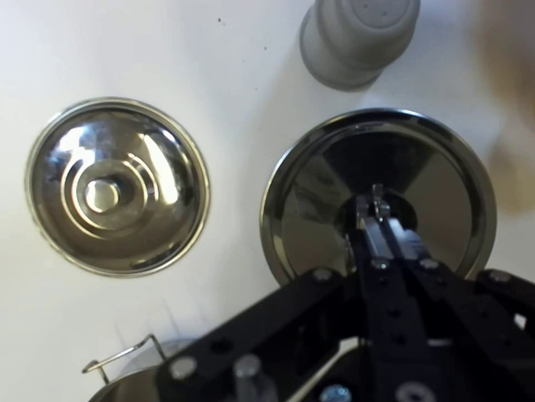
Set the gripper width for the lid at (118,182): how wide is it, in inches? Around 3.6 in.
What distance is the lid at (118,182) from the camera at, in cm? Around 20.4 cm.
